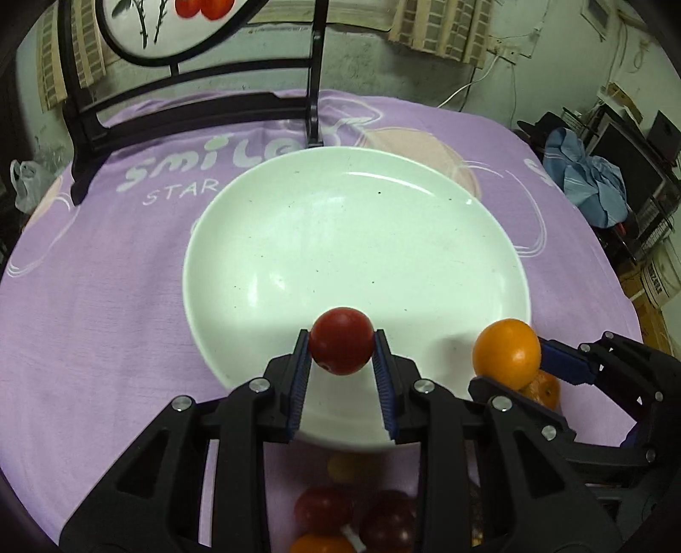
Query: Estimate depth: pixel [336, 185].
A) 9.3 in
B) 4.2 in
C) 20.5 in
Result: A)
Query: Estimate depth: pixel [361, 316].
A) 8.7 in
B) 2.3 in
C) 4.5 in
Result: C)
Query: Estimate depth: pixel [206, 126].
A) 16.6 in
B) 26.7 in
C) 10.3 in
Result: C)
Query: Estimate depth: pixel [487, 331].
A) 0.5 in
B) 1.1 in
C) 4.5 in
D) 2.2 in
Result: C)
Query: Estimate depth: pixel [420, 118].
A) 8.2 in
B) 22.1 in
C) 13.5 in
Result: C)
